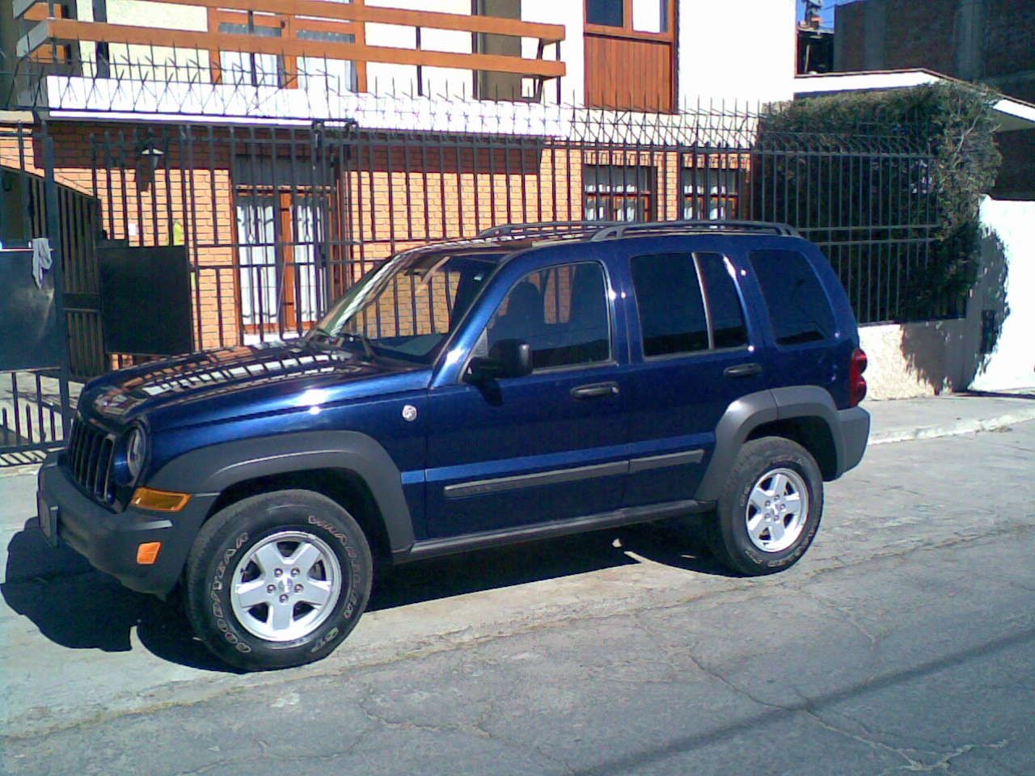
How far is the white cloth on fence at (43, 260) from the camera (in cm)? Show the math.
Opposite edges: (41, 237), (42, 289)
True span ≈ 39.8 cm
Span in pixels = √((42 - 41)² + (289 - 237)²) = 52 px
Focal length ≈ 1080 px
Depth = focal length · true span / span in pixels = 1080 · 39.8 / 52 = 826.6 cm
